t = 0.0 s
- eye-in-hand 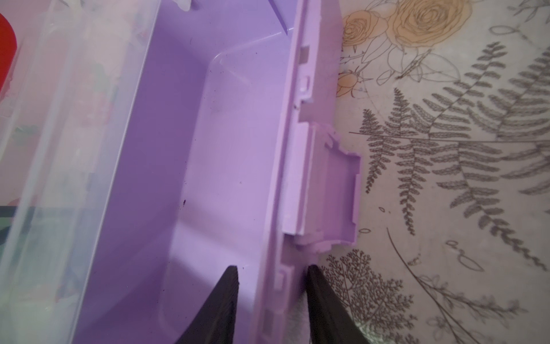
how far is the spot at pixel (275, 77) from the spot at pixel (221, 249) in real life Around 13.7 cm, point to point.
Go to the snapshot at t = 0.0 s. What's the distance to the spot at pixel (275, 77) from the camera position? Looks like 15.6 cm.
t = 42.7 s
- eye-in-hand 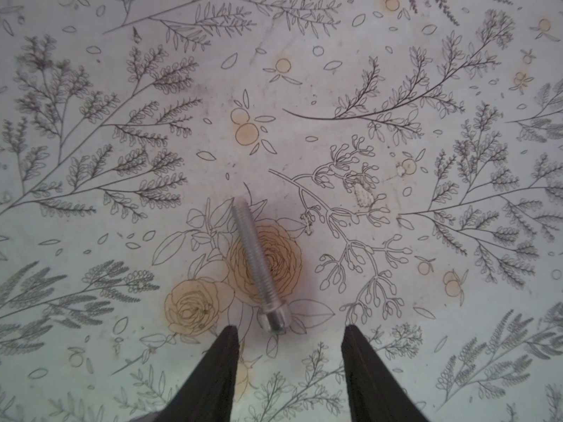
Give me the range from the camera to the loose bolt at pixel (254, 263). Roughly 11.8 cm from the viewpoint.
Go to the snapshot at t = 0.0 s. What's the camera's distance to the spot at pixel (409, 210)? It's 10.2 cm away.
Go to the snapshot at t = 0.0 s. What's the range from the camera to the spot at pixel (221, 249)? Around 15.4 cm.
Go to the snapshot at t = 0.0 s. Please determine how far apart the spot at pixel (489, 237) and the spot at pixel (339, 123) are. That's roughly 8.9 cm.
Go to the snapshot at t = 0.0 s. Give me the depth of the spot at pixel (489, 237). Depth: 8.6 cm.
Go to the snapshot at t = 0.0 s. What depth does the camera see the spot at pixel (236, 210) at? Estimated at 15.2 cm.
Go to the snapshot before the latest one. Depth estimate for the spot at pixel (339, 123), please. About 13.0 cm from the camera.
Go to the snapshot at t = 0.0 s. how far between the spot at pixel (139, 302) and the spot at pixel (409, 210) It comes to 20.9 cm.
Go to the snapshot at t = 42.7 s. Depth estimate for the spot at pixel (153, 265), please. Looks like 12.2 cm.
